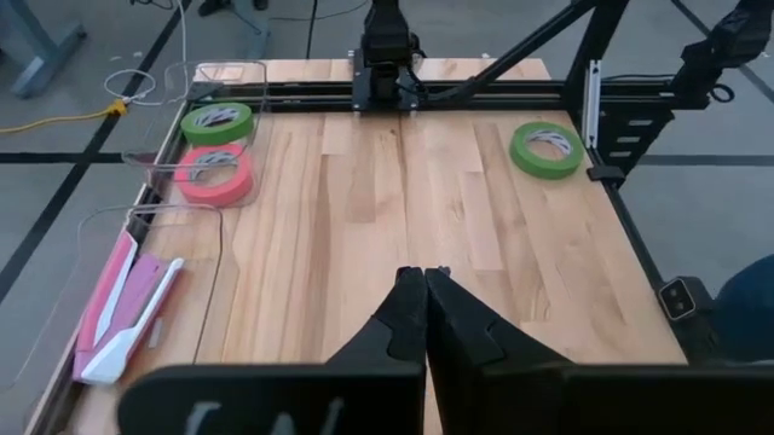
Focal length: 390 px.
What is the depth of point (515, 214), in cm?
61.2
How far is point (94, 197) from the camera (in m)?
1.707
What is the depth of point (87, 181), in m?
1.761
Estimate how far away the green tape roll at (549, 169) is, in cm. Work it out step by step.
Real size ~ 11.6 cm
Edge pixels: (513, 140), (580, 162)
Size in the image = sqrt((580 - 513)**2 + (162 - 140)**2) = 71 px
Depth = focal length * real size / size in the image = 390 * 11.6 / 71 = 63.7 cm
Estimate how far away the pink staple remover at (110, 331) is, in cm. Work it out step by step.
Real size ~ 16.0 cm
Edge pixels: (86, 382), (149, 254)
Size in the image = sqrt((149 - 86)**2 + (382 - 254)**2) = 143 px
Depth = focal length * real size / size in the image = 390 * 16.0 / 143 = 43.6 cm
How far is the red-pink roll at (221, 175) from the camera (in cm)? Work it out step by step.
Real size ~ 12.2 cm
Edge pixels: (174, 180), (251, 173)
Size in the image = sqrt((251 - 174)**2 + (180 - 173)**2) = 77 px
Depth = focal length * real size / size in the image = 390 * 12.2 / 77 = 61.8 cm
